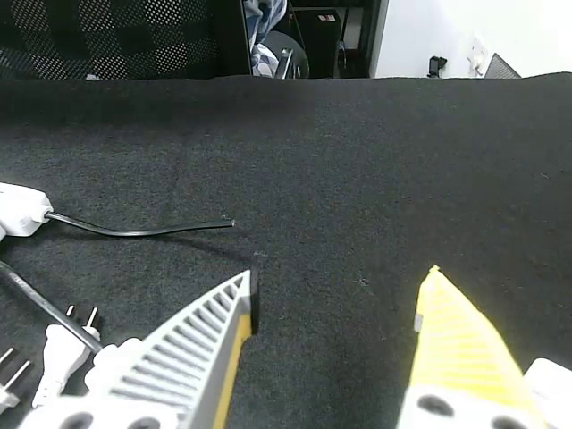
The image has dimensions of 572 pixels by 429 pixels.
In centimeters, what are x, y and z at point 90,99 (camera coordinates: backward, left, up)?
(-37.9, 17.2, 10.2)

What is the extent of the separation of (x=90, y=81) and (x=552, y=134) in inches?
16.75

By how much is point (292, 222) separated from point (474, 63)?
148.1 centimetres

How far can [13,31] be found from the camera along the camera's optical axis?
1.420ft

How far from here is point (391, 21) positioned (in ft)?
5.19

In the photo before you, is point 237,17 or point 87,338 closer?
point 87,338

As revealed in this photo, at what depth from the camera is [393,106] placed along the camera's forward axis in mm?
374

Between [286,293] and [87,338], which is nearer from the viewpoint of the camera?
[87,338]

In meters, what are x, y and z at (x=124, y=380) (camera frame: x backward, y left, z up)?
(-0.083, 0.031, -0.034)

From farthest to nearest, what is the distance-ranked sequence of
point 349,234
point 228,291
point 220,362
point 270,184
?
point 270,184 > point 349,234 > point 228,291 > point 220,362

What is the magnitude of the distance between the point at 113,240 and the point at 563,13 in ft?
3.84

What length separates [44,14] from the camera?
42.0 cm

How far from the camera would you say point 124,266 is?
9.62 inches

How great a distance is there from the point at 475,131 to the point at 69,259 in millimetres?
326

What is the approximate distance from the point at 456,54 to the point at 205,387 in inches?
71.60

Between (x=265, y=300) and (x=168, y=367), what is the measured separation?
0.472 feet

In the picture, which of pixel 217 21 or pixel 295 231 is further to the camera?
pixel 217 21

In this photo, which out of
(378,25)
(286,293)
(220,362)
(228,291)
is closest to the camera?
(220,362)

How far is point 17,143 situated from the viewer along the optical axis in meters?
0.33

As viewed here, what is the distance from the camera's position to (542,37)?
105.3 centimetres

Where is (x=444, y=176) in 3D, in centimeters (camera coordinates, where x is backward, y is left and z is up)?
(-30.6, -12.6, 2.5)

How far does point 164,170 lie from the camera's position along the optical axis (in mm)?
308

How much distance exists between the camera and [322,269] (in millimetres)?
244
